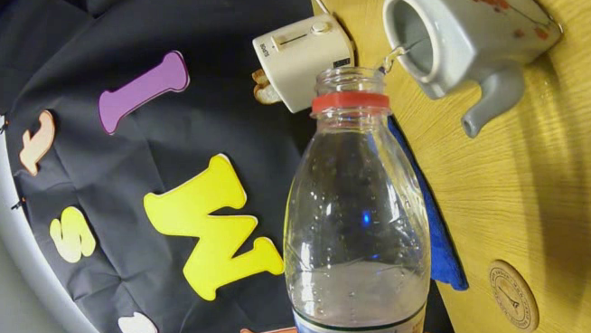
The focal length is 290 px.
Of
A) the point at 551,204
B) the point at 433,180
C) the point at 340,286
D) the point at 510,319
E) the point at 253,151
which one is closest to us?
the point at 340,286

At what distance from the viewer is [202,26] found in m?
0.695

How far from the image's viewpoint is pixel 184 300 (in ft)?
2.285

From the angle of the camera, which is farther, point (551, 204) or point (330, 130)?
point (551, 204)

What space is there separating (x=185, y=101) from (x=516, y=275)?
2.595ft

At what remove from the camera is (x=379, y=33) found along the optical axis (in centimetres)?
31.6

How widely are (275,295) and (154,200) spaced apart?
421 millimetres

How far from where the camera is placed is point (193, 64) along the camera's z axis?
746mm

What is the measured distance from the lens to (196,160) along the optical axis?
27.27 inches

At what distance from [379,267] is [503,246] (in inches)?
8.83

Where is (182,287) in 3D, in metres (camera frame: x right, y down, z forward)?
(-0.336, 0.352, 0.698)

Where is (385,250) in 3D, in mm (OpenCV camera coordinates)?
(30, 31, 89)

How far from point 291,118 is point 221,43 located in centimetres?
33.4

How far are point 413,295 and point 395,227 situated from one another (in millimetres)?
30

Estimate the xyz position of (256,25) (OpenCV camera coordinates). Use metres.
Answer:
(-0.127, -0.428, 0.686)

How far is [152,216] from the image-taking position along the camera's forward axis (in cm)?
70.6

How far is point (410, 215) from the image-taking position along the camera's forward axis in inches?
3.70

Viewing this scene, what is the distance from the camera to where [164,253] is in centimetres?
70.8

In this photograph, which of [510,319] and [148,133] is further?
[148,133]

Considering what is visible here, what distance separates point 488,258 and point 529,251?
0.101 meters

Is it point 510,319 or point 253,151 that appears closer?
point 510,319

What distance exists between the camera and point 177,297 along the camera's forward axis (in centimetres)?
70.1

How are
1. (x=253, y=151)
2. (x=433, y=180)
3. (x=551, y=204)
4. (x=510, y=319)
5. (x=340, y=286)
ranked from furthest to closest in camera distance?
(x=253, y=151), (x=433, y=180), (x=510, y=319), (x=551, y=204), (x=340, y=286)
